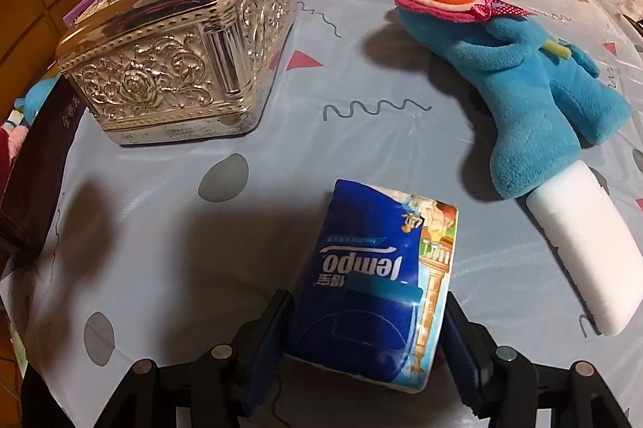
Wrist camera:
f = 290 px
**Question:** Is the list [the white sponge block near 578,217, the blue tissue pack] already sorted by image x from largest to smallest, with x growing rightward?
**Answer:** yes

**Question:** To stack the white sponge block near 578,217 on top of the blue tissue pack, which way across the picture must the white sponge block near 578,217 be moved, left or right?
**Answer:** left

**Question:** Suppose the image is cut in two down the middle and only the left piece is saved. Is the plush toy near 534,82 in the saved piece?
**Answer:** no

